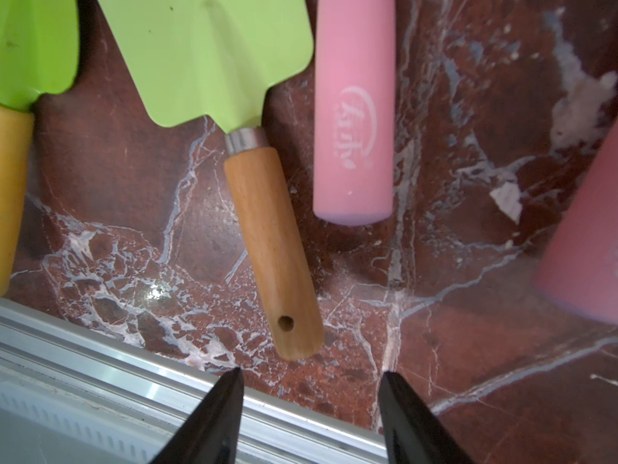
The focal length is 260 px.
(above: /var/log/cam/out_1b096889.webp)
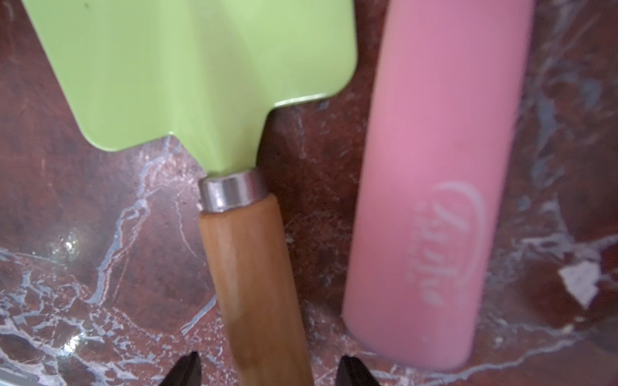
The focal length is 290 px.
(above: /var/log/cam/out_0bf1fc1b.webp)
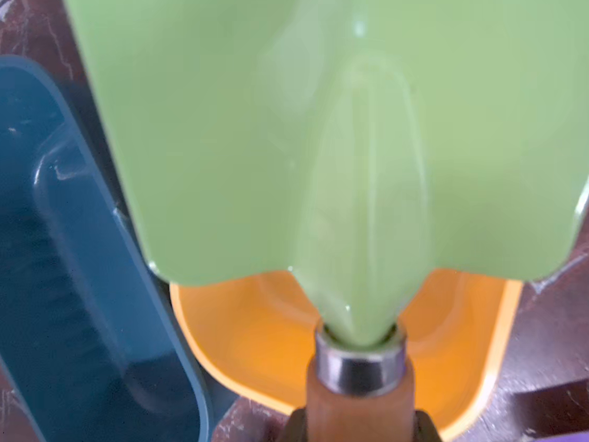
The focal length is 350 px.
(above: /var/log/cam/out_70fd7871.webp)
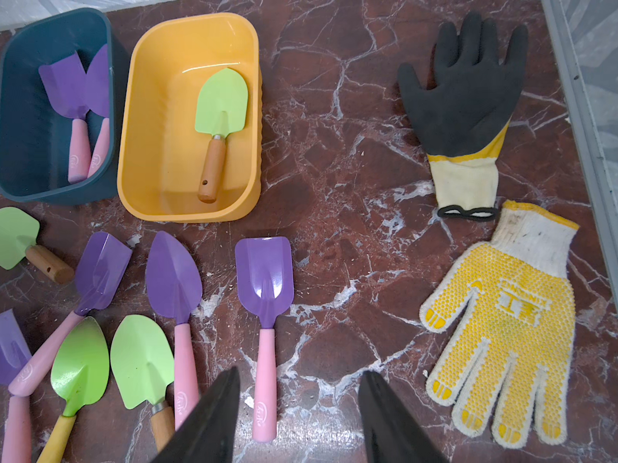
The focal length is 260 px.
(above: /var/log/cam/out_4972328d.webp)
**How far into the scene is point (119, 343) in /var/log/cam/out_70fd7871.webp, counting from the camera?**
13.0 in, roughly.

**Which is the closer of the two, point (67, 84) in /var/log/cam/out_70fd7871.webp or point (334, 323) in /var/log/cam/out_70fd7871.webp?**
Point (334, 323) in /var/log/cam/out_70fd7871.webp, it seems.

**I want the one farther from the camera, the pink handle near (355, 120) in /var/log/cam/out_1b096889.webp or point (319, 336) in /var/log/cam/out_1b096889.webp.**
That would be point (319, 336) in /var/log/cam/out_1b096889.webp.

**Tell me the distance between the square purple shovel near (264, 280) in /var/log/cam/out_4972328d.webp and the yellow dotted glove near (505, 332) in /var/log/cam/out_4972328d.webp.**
Looks like 10.6 in.

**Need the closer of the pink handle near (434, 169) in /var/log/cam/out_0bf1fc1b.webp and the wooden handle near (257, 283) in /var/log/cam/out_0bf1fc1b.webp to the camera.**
The pink handle sits closer.

